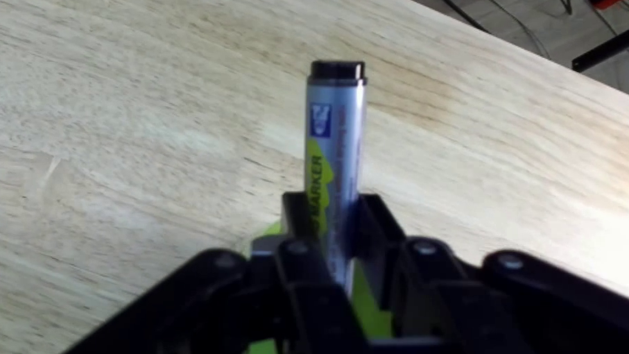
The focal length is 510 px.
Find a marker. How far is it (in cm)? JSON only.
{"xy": [334, 89], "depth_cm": 15.6}
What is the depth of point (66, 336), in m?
0.262
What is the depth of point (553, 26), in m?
1.243
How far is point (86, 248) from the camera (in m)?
0.273
